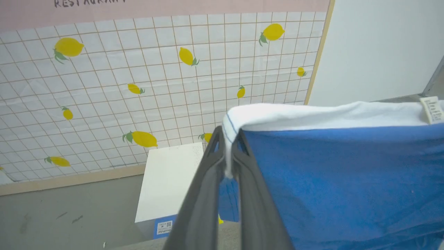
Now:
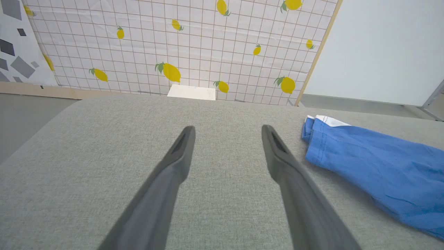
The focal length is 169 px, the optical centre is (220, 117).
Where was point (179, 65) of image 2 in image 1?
[152, 129]
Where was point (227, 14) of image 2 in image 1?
[195, 62]
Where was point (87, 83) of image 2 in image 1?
[47, 173]
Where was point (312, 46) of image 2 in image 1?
[304, 73]
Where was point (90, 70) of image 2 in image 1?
[45, 159]
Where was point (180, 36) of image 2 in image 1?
[144, 99]
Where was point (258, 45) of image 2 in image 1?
[241, 86]
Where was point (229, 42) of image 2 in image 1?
[205, 92]
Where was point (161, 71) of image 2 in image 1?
[131, 140]
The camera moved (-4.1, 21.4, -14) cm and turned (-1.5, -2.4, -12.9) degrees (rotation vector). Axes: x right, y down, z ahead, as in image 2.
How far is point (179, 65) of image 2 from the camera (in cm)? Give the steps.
In image 1: (152, 129)
Lens distortion: small
With the camera's turn undone = (152, 129) rotated by (1.5, 2.4, 12.9) degrees = (160, 110)
Shift in y = 110 - 65 = 45 px
Pixels from centre = 110 - 117 = -7 px
Depth = (focal length * move down - pixels from centre * move ahead) / shift = (169 * 21.4 - (-7) * (-14)) / 45 = (3616.6 - 98) / 45 = 3518.6 / 45 = 78.2 cm
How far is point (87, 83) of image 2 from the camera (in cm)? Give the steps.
In image 1: (47, 173)
Lens distortion: too large to triangulate
Depth: about 81.3 cm
